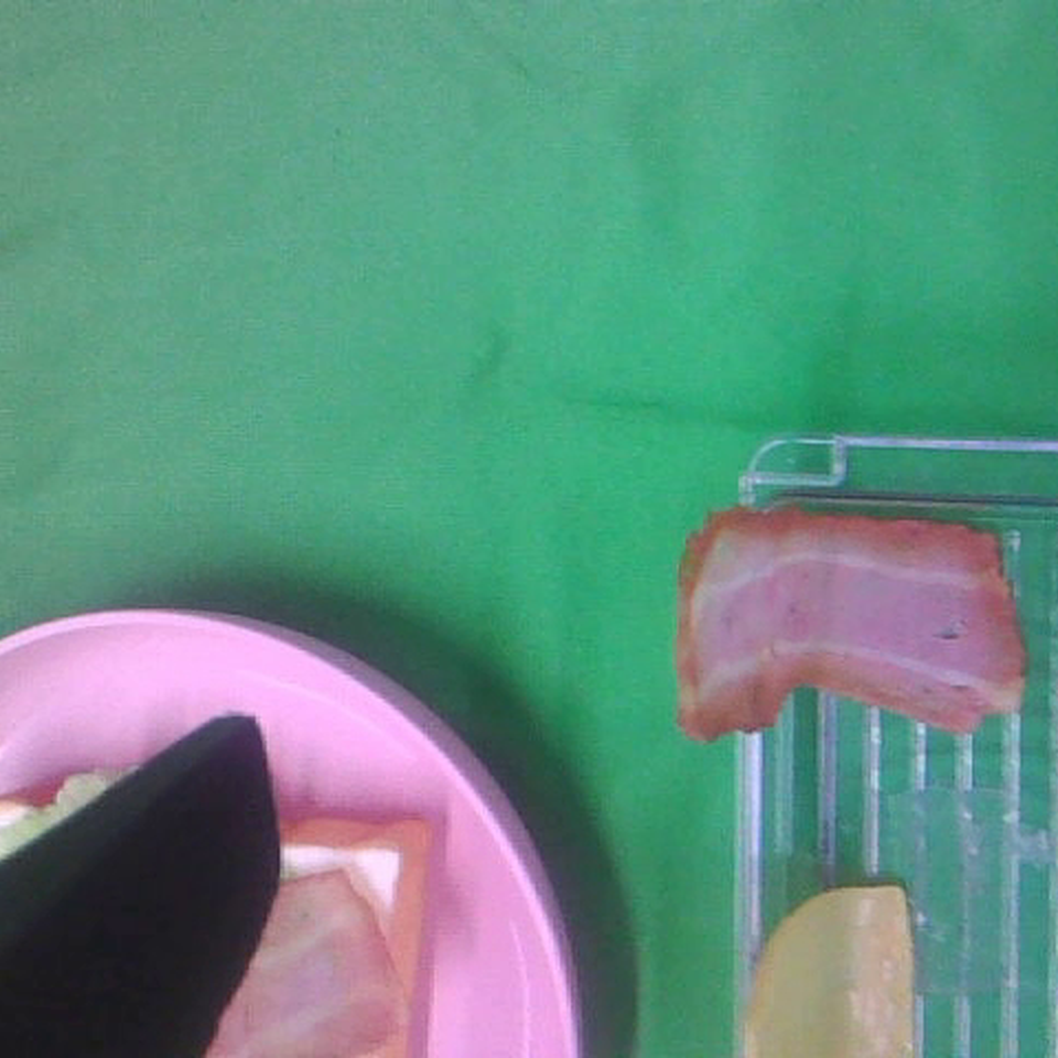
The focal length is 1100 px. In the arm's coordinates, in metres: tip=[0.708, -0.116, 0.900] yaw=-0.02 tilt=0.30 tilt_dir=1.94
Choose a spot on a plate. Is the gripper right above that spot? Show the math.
Plate: at (82, 693)
Where the gripper would land: (706, 632)
Offset right in the picture ~ -0.172 m
Offset up in the picture ~ -0.040 m
Picture right, in the arm's axes = (cos(yaw), sin(yaw)) = (cos(-0.02), sin(-0.02)) = (1.000, -0.020)
Picture up, in the arm's axes = (-sin(yaw), cos(yaw)) = (0.020, 1.000)
Move = offset right * picture right + offset up * picture up = -0.172 * (1.000, -0.020) + (-0.040) * (0.020, 1.000) = (-0.173, -0.037) m
Target = tip + move = (0.708, -0.116) + (-0.173, -0.037) = (0.535, -0.153) m
Distance to move = sqrt((-0.173)**2 + (-0.037)**2) = 0.177 m
Lined up (within 0.02 m)? 0.177 >= 0.02, so no
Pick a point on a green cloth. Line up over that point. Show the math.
Green cloth: at (386, 320)
Where the gripper would land: (706, 632)
Offset right in the picture ~ -0.092 m
Offset up in the picture ~ 0.060 m
Picture right, in the arm's axes = (cos(yaw), sin(yaw)) = (cos(-0.02), sin(-0.02)) = (1.000, -0.020)
Picture up, in the arm's axes = (-sin(yaw), cos(yaw)) = (0.020, 1.000)
Move = offset right * picture right + offset up * picture up = -0.092 * (1.000, -0.020) + 0.060 * (0.020, 1.000) = (-0.091, 0.062) m
Target = tip + move = (0.708, -0.116) + (-0.091, 0.062) = (0.617, -0.054) m
Distance to move = sqrt((-0.091)**2 + 0.062**2) = 0.110 m
Lined up before moving (within 0.02 m)? 0.110 >= 0.02, so no
